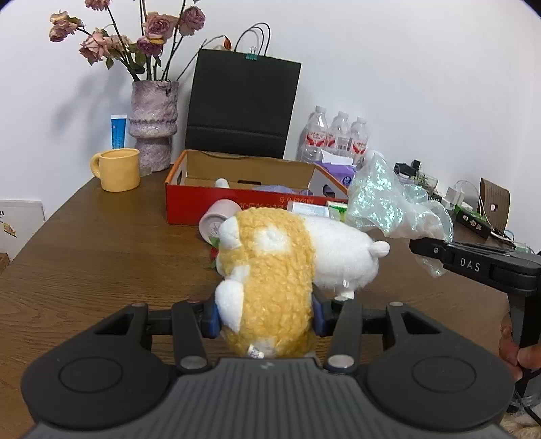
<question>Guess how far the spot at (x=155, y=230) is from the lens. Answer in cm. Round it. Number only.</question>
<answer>38</answer>
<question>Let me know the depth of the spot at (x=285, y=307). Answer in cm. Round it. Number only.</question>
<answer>11</answer>
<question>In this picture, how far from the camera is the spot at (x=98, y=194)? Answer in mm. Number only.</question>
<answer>450</answer>
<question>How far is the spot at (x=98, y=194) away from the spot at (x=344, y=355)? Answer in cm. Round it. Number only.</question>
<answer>56</answer>
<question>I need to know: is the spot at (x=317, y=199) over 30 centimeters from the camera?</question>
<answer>Yep</answer>
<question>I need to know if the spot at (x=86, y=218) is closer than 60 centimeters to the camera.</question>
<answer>Yep</answer>
